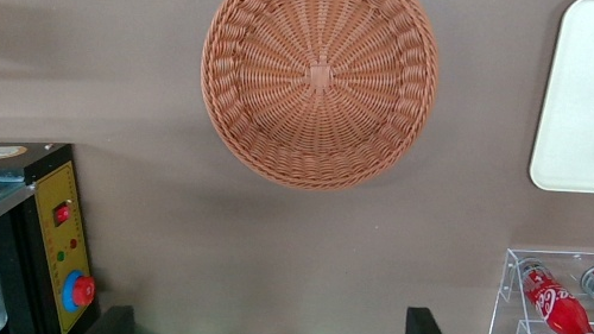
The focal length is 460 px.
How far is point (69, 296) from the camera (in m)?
0.64
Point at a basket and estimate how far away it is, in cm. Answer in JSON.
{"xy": [320, 54], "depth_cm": 60.4}
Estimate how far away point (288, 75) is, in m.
0.61
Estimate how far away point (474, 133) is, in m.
0.65
